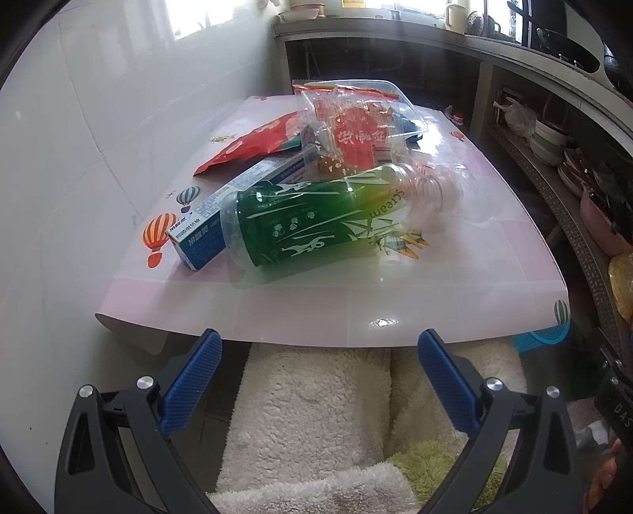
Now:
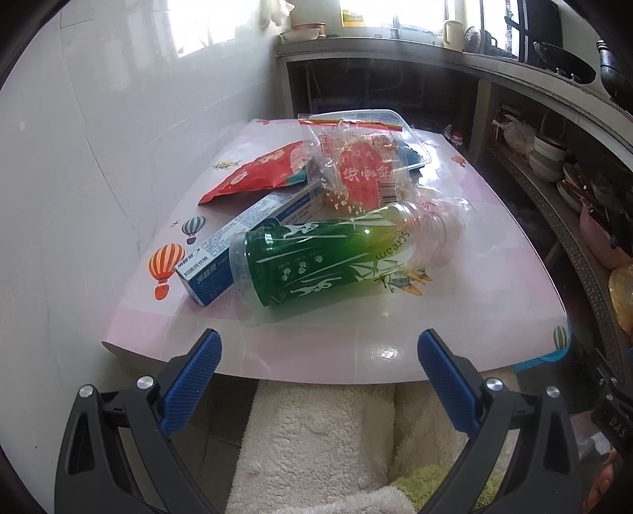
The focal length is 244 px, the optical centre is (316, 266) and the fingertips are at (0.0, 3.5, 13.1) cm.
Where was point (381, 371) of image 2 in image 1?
[376, 334]
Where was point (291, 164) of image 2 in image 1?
[286, 132]
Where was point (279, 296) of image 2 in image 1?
[271, 254]
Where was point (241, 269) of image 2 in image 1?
[232, 228]
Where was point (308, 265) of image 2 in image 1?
[300, 221]
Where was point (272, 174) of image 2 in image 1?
[267, 142]
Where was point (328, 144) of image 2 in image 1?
[322, 109]
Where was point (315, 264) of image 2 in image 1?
[307, 220]
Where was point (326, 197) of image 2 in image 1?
[321, 160]
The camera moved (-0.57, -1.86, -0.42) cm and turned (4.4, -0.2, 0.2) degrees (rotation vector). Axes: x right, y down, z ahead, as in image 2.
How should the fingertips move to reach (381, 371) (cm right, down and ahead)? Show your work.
Same point in image 1: (376, 334)
Lens distortion: too large to triangulate
Depth by eye ≈ 17.6 cm
Right of the camera ≈ 5.2 cm
Down from the camera ≈ 8.3 cm
Offset = (right, down, depth) - fingertips = (5.2, 8.3, 17.6) - (0.0, 3.5, 13.1) = (5.2, 4.8, 4.5) cm
Would the fingertips close on that exact spot? no
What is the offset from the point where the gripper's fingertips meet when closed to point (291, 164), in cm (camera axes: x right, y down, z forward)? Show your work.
Same point in image 1: (286, 132)
Lens distortion: too large to triangulate
Depth by eye ≈ 30.4 cm
Right of the camera ≈ -3.3 cm
Down from the camera ≈ -13.6 cm
Offset = (right, down, depth) - fingertips = (-3.3, -13.6, 30.4) - (0.0, 3.5, 13.1) = (-3.3, -17.1, 17.3) cm
Would the fingertips close on that exact spot? no
